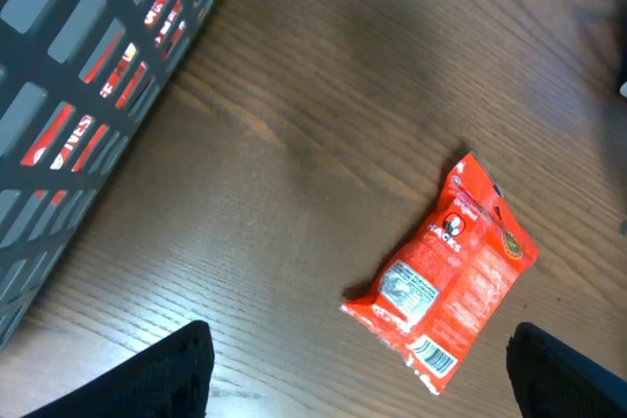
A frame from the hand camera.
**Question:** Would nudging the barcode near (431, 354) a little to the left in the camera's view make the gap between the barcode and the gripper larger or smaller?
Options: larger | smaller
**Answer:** smaller

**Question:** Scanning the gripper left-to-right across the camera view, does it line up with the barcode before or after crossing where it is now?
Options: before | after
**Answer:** after

